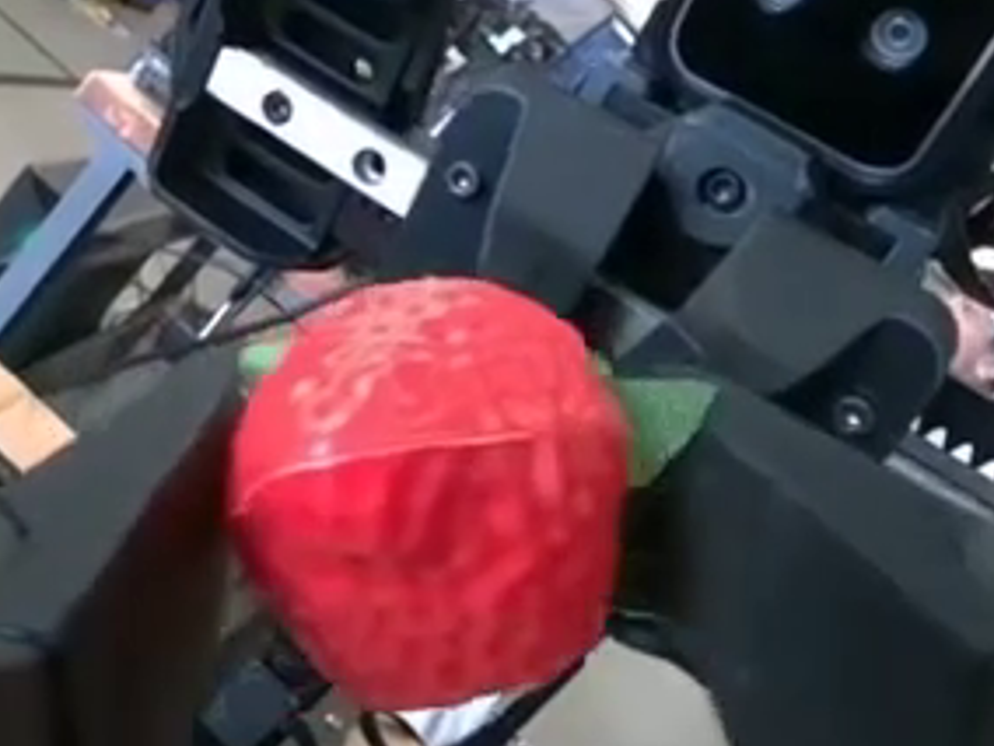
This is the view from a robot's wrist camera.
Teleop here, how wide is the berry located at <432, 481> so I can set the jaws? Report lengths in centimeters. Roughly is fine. 3 cm.
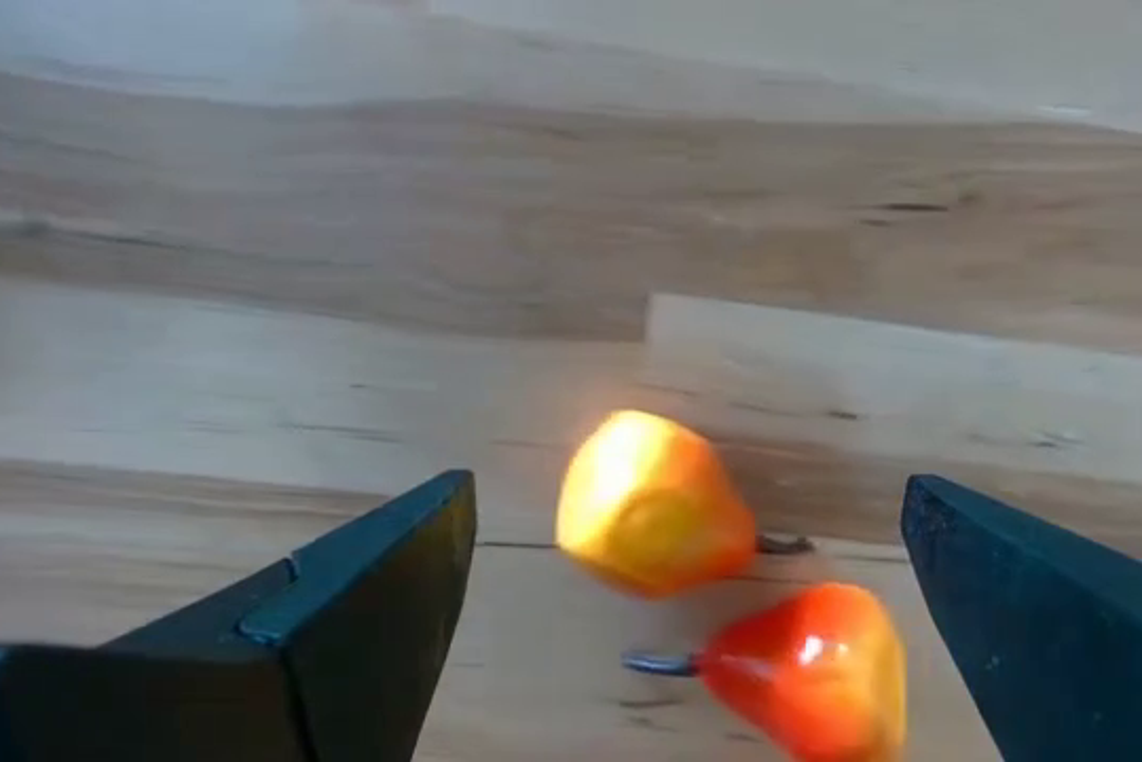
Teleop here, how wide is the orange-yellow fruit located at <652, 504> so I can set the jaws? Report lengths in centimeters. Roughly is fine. 3 cm.
